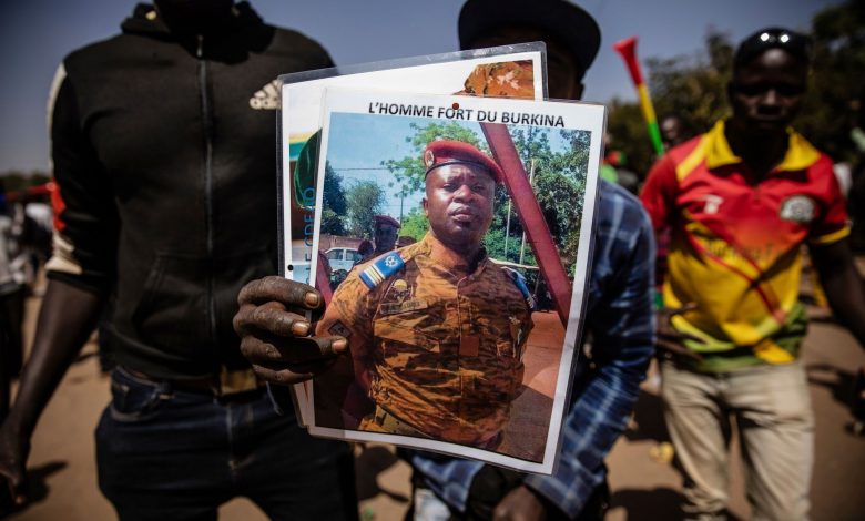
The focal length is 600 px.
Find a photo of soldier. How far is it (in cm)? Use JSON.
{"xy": [445, 285], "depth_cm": 57.6}
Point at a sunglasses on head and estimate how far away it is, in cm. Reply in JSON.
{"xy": [773, 42], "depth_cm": 123.1}
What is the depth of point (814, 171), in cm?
124.6
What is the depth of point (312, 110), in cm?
57.1
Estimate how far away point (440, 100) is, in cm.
54.8
